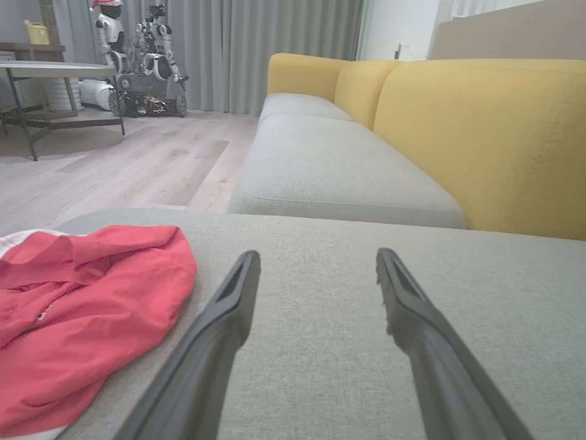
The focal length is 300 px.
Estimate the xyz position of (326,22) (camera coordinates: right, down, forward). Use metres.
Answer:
(0.365, -2.105, 3.213)

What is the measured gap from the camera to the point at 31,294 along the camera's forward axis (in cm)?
22.5

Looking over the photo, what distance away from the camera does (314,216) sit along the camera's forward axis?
635mm

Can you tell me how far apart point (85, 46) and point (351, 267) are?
409.7cm

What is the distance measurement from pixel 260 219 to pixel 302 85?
2555mm

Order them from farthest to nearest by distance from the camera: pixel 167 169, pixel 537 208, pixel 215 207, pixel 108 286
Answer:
pixel 167 169 > pixel 215 207 > pixel 537 208 > pixel 108 286

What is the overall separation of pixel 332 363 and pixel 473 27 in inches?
63.39

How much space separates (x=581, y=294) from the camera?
0.32 meters

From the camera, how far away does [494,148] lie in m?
0.66

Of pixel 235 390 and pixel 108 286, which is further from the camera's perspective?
pixel 108 286

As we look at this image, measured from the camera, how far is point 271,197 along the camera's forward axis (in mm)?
640

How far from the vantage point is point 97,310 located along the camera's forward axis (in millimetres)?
219

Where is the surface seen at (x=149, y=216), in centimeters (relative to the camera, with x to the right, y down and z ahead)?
(-21.2, -0.5, 45.7)

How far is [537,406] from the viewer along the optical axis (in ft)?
0.66

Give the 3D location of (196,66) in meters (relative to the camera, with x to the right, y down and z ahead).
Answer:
(-1.036, -1.668, 3.364)

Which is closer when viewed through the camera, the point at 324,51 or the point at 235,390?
the point at 235,390

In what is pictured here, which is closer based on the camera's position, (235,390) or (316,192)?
(235,390)

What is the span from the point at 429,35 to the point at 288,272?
1873 millimetres

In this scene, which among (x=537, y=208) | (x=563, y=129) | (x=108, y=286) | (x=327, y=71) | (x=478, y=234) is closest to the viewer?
(x=108, y=286)

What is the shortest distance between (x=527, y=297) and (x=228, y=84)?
3.67 m

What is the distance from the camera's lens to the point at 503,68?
2.308ft

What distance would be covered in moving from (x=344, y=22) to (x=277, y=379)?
377.2 cm

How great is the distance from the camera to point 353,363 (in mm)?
230
